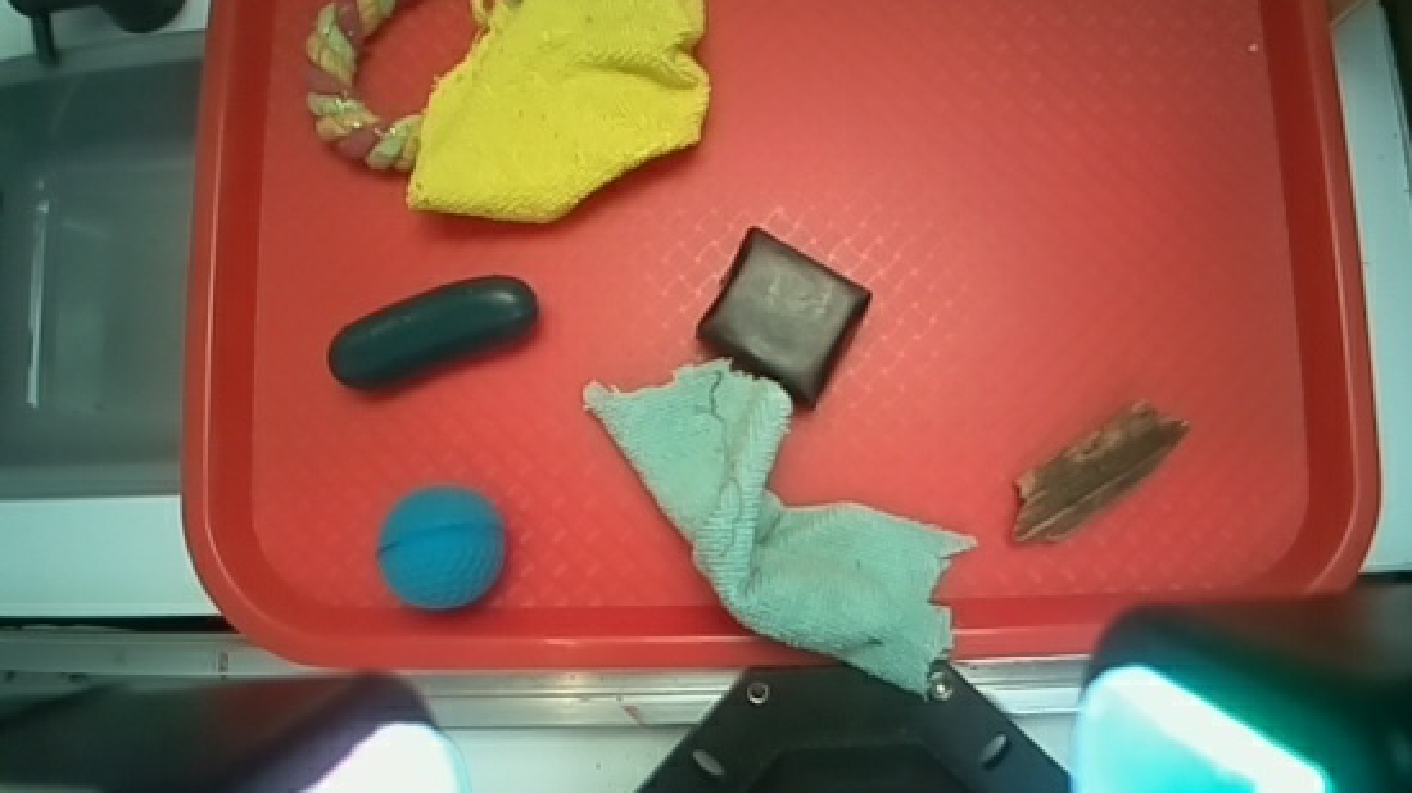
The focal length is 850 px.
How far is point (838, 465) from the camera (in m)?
0.288
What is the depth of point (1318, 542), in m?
0.286
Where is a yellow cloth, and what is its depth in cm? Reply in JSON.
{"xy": [578, 85], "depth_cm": 27.6}
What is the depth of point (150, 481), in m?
0.289
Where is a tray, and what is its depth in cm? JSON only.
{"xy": [1017, 60], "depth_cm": 30.3}
